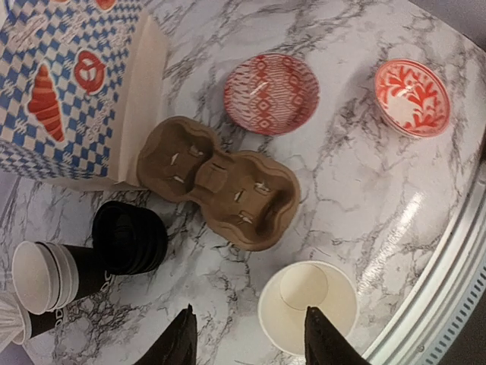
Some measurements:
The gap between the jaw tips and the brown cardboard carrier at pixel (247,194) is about 24 centimeters.
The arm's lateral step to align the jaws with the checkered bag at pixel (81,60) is 18 centimeters to the left.
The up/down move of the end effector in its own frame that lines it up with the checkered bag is 12 centimeters up.
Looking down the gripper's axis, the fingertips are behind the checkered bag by 18 centimeters.
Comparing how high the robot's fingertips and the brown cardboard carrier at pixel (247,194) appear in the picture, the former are lower.
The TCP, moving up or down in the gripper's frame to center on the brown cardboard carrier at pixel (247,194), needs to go 6 centimeters down.
